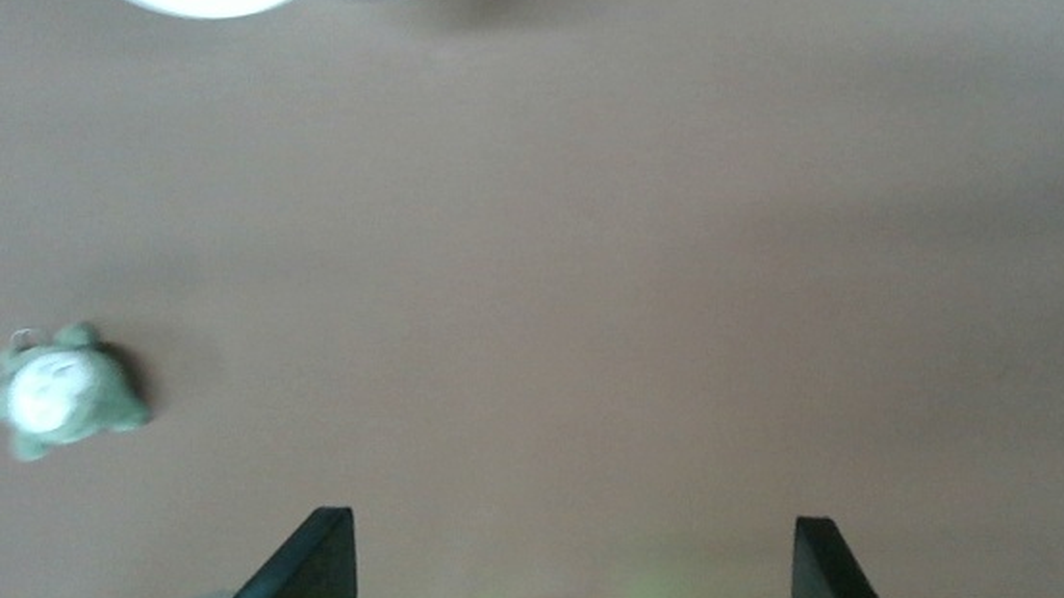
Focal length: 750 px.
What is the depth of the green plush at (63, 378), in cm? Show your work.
True span ~ 8.3 cm
Opposite edges: (52, 341), (82, 438)
Span in the image = sqrt((82 - 52)**2 + (438 - 341)**2) = 102 px
Distance = focal length * true span / span in the image = 750 * 8.3 / 102 = 61.0 cm
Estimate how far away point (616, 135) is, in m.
0.542
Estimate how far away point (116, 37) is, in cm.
53.2
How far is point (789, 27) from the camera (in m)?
0.511
